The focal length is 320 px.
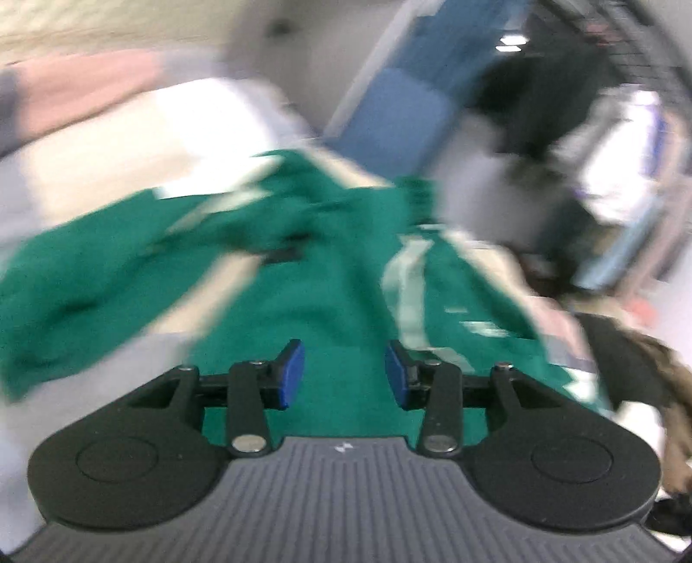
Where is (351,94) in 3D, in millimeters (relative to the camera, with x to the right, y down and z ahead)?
(29, -762, 1243)

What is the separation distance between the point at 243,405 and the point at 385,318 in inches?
11.29

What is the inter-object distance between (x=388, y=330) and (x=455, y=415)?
0.278 m

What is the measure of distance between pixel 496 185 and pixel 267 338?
7.820ft

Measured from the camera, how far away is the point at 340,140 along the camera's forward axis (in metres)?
1.361

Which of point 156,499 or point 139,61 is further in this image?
point 139,61

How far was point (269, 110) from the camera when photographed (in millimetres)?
601

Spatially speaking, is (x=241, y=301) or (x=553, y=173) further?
(x=553, y=173)

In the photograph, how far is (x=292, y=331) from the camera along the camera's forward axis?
28.9 centimetres

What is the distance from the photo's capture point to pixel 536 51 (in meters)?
1.227

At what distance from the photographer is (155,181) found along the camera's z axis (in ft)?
1.079

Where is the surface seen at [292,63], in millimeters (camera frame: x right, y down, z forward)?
(-231, -908, 1187)

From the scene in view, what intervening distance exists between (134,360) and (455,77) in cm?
223.2

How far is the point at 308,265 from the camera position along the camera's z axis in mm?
360

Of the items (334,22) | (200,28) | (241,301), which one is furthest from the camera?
(334,22)

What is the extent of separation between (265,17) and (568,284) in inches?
88.19

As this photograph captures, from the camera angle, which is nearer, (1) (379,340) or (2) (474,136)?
(1) (379,340)

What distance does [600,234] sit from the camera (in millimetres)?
1384

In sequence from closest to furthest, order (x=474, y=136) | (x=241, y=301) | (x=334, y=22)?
(x=241, y=301), (x=334, y=22), (x=474, y=136)

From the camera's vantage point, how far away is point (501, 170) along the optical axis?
2.121m

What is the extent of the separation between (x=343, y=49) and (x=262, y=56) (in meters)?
0.345

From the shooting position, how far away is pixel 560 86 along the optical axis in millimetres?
1002

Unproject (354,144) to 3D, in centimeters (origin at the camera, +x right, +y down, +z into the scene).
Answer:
(4.4, -56.5, 136.5)
